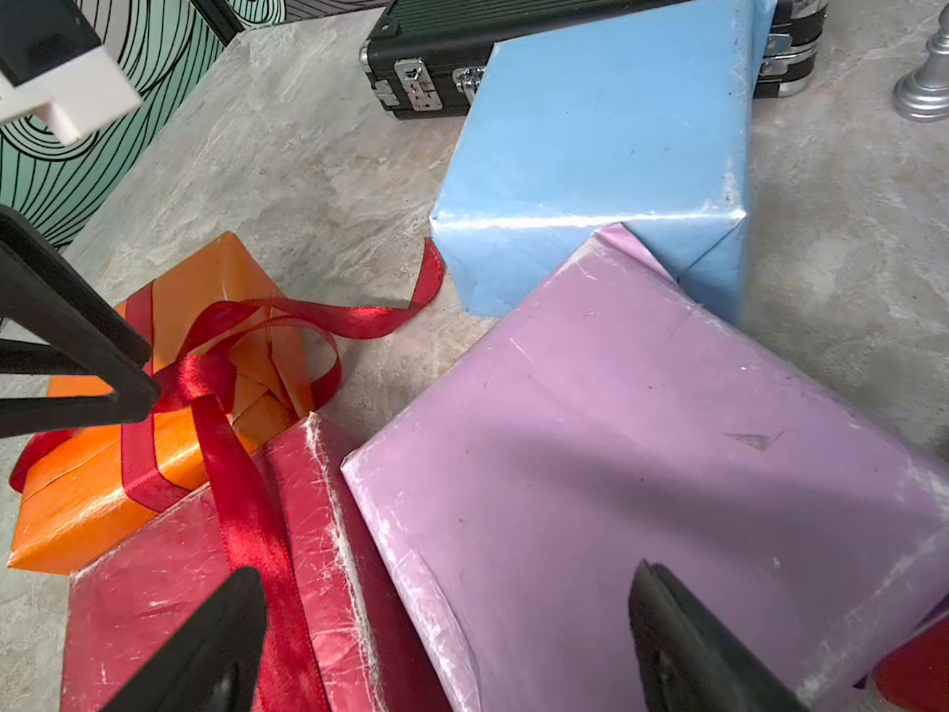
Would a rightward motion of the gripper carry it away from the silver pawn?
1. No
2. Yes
1.
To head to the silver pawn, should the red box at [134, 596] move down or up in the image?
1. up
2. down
1.
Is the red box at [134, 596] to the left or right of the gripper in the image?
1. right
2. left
2.
